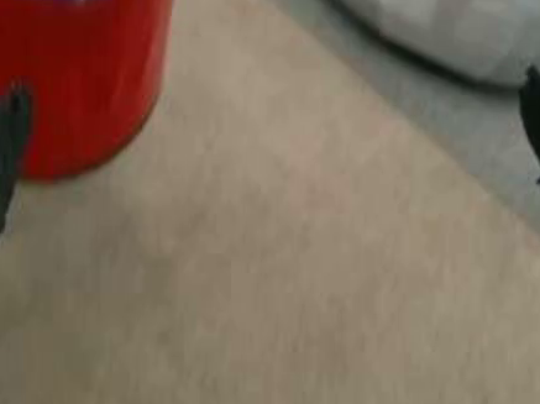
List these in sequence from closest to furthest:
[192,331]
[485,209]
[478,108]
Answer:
[192,331], [485,209], [478,108]

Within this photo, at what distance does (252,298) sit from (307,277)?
0.199ft

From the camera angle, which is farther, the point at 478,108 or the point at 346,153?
the point at 478,108

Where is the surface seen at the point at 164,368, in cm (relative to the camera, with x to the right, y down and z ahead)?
(-7.9, 9.2, 46.0)

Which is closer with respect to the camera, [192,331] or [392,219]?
[192,331]

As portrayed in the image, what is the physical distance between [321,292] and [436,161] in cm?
27.5

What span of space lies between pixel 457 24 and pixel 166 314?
1.958 ft

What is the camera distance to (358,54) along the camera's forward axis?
2.928 ft

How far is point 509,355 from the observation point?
22.84 inches

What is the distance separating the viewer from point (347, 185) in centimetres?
67.2

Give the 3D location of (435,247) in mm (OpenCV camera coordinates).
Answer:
(173, 34, 650)

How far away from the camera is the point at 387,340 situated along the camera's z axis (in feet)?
1.79

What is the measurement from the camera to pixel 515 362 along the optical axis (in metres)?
0.58

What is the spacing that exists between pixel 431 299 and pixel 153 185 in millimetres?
279

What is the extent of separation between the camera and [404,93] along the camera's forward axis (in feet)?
2.80

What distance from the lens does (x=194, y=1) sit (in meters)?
0.84

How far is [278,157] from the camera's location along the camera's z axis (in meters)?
0.67
